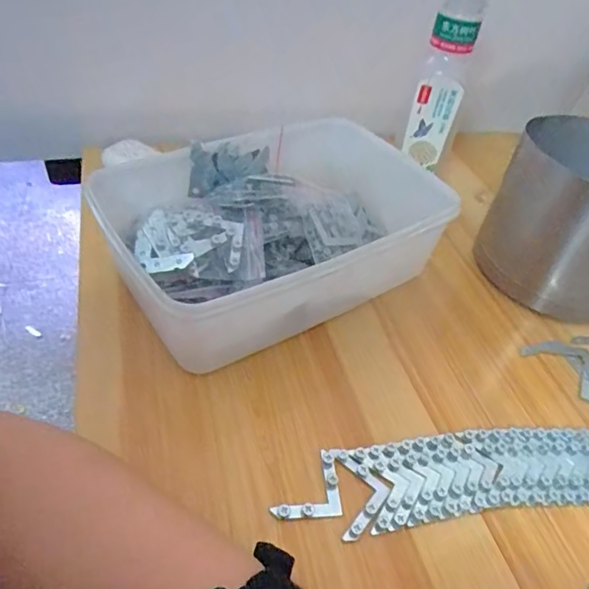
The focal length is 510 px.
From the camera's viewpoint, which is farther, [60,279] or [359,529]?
[60,279]

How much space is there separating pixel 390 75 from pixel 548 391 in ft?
1.344

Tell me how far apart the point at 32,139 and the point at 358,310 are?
1.339ft

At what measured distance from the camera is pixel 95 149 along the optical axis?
21.91 inches

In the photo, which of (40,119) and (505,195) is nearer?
(505,195)

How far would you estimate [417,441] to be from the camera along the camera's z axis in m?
0.338

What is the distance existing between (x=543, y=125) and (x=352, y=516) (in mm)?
361

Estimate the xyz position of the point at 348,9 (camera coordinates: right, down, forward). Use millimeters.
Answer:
(47, -246, 437)

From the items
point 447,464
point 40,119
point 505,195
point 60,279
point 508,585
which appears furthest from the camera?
point 60,279

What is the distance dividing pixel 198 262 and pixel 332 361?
0.432 ft

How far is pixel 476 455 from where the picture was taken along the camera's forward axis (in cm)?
33.8

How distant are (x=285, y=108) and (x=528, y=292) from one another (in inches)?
12.78

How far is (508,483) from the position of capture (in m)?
0.322

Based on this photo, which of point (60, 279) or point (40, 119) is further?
point (60, 279)

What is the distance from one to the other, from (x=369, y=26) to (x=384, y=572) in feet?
1.535

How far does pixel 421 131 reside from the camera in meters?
0.524

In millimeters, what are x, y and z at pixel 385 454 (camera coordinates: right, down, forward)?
(59, 104, 330)

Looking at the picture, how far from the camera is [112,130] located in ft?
1.723

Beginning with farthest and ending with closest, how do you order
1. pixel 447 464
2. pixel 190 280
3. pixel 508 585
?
pixel 190 280
pixel 447 464
pixel 508 585

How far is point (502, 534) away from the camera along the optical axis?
30.1 cm

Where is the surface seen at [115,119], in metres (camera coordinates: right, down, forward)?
(-0.177, -0.173, 0.502)

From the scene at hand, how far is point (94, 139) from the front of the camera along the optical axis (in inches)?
21.39

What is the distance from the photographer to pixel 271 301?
1.075 ft
